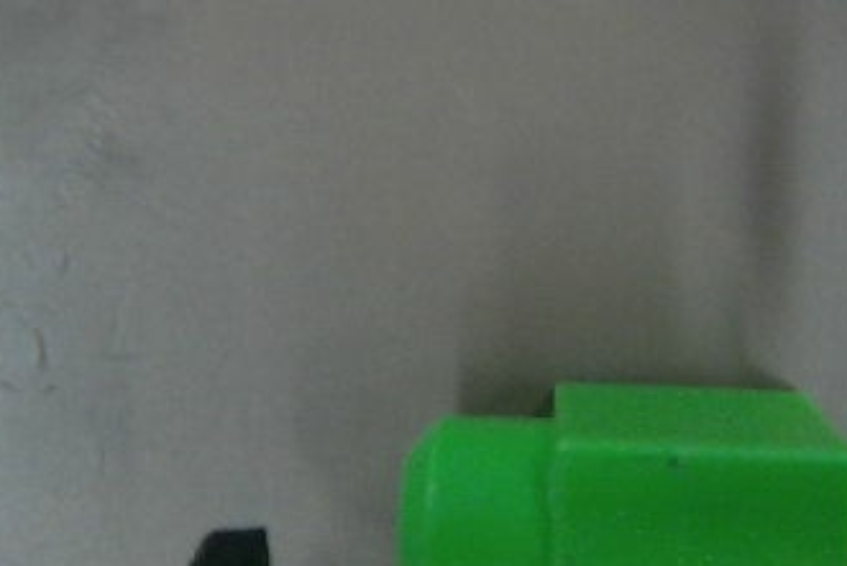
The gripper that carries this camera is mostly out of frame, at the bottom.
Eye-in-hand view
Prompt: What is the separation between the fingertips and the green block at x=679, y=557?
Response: 1.6 cm

